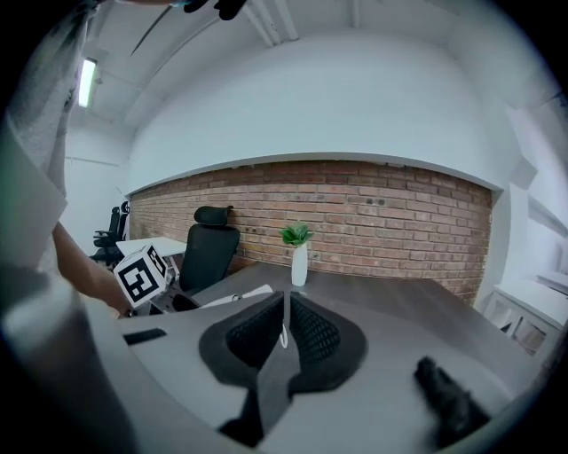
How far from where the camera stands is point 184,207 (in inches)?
46.87

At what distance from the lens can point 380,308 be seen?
0.411 meters

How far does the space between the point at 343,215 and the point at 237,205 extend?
0.745 metres

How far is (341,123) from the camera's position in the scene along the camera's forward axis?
0.589 metres

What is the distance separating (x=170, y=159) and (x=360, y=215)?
1839 mm

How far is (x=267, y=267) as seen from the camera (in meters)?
0.822

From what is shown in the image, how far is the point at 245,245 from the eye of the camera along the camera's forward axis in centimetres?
96.0

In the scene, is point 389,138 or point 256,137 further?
point 256,137

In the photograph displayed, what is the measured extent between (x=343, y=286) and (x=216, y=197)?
1104 mm

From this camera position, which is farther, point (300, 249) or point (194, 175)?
point (194, 175)

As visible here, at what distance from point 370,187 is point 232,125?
3.368 feet

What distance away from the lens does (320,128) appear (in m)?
0.625

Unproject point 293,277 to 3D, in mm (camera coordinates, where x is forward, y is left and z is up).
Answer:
(620, -34, -240)

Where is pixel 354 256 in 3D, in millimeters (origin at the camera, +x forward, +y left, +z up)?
(730, -402, -174)

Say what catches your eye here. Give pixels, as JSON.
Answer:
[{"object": "umbrella", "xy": [244, 297]}]

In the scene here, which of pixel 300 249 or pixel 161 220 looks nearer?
pixel 300 249

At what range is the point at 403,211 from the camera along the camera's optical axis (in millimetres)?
628

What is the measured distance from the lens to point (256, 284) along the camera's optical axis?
1.960 feet
